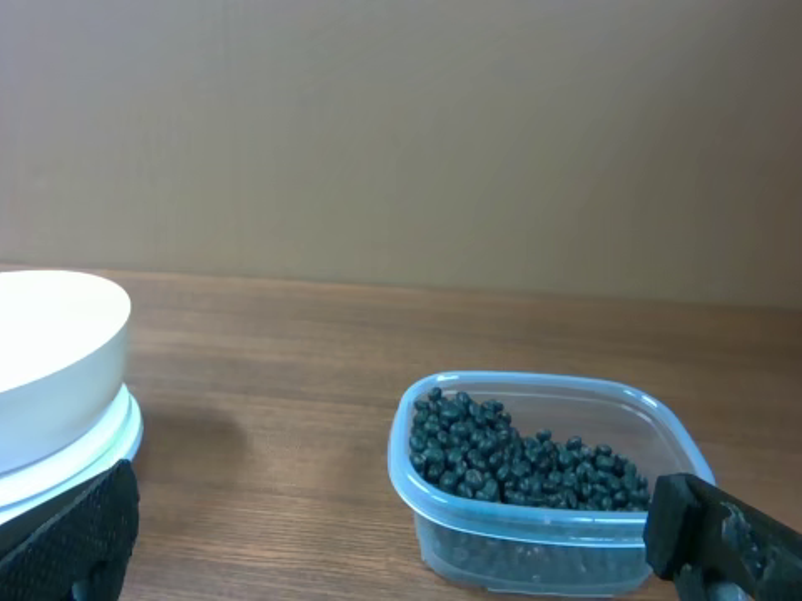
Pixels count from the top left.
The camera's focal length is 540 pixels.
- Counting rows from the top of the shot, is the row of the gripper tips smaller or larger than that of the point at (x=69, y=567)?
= smaller
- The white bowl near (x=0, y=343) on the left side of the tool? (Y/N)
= Y
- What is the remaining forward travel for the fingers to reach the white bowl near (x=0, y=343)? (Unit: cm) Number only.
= 25.4
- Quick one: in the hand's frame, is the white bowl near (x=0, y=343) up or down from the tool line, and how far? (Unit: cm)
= 11.2 down
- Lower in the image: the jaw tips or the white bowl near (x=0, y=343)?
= the jaw tips
